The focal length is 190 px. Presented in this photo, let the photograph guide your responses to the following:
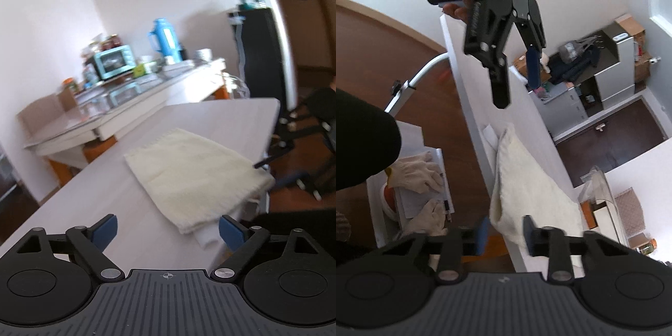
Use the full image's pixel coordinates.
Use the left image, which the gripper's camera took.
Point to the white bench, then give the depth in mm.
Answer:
(115,206), 285 mm

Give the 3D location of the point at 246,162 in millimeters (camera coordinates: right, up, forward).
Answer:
(116, 8, 269)

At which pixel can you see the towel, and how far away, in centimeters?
[193, 170], 29.3 centimeters

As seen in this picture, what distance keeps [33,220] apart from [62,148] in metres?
0.244

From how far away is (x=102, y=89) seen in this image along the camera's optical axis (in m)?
1.903

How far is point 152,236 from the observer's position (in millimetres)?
218

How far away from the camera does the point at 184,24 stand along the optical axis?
1.329m

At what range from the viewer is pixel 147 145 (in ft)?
1.391

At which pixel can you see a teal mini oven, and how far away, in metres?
[113, 61], 1.740 metres

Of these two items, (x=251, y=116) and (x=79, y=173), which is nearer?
(x=251, y=116)

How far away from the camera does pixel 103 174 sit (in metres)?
0.398

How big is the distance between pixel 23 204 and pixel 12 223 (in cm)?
33.6

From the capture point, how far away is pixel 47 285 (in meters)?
0.043

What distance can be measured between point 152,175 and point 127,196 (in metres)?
0.055

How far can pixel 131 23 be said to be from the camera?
1578 millimetres

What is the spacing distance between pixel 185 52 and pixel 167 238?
3.300ft

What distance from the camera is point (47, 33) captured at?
1.332m

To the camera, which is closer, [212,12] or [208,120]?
[208,120]

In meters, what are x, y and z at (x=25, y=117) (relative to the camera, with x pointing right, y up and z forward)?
(-1.210, 0.437, 1.271)

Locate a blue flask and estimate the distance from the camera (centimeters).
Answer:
(164, 38), 99.3 centimeters
